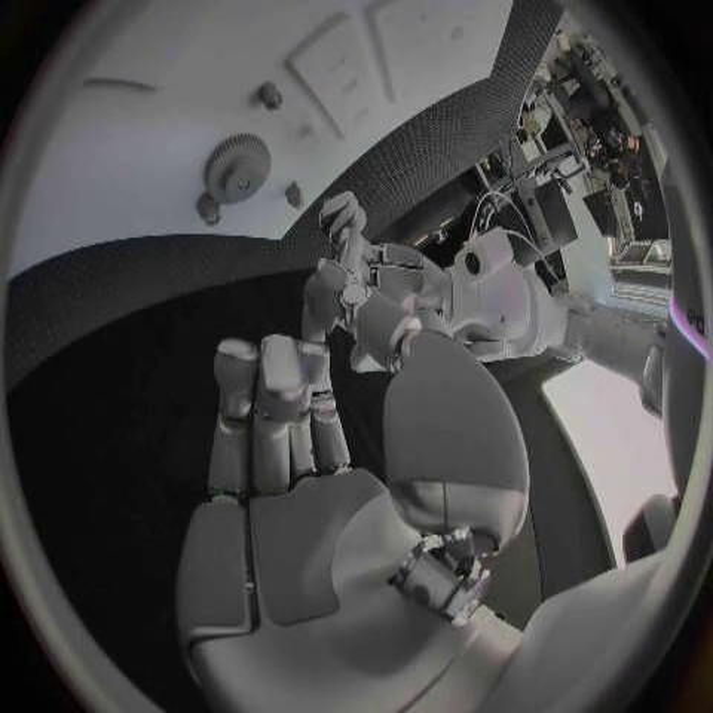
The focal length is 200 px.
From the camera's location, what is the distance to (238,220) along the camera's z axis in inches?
7.68

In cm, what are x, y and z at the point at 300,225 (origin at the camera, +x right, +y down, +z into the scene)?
(-8.6, -18.1, 30.8)

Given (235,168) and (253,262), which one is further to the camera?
(253,262)

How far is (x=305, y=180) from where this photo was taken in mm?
208

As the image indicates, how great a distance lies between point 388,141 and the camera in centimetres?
21.9

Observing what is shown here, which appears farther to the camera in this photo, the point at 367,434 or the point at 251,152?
the point at 367,434

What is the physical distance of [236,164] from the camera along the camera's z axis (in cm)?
11.6

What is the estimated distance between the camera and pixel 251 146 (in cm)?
11.5

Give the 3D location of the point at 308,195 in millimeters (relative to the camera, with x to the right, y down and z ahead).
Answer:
(-59, -179, 239)

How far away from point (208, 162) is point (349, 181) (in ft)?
0.729

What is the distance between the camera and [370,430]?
119.6 cm

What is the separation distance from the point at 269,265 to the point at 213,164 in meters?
0.265

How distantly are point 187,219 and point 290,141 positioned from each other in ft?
0.380

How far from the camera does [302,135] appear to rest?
5.67 inches

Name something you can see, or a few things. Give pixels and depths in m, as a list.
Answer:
- grey gear [238, 165]: 0.117 m

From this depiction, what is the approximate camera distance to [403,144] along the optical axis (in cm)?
23.7

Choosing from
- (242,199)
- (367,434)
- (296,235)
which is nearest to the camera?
(242,199)

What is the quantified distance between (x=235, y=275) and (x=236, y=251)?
6.6cm
